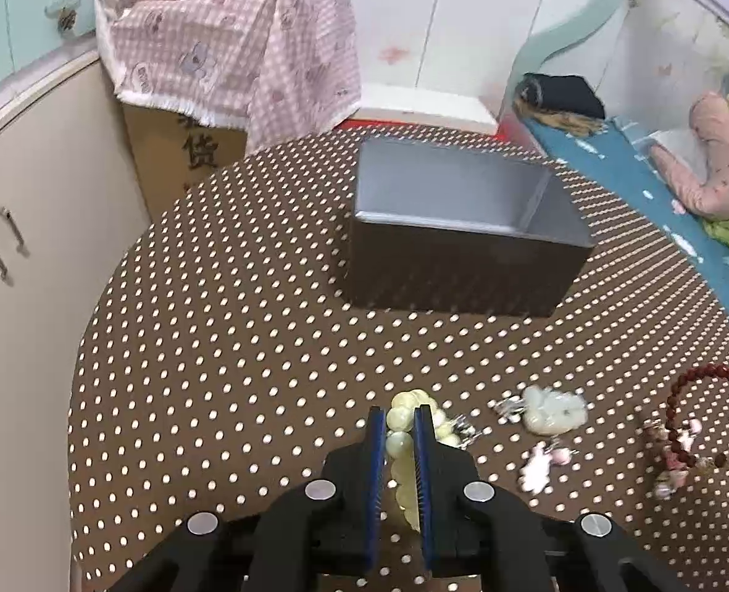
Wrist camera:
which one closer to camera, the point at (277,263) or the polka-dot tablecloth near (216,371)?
That would be the polka-dot tablecloth near (216,371).
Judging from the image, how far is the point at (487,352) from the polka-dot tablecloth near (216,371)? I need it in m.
~0.164 metres
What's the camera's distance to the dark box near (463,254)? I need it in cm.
That's 20.6 centimetres.
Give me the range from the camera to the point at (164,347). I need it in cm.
The camera is 21.3 centimetres from the point at (164,347).
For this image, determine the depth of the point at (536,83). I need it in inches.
It's about 46.8 inches away.
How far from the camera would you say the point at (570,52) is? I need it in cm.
Looks like 122.0 centimetres.
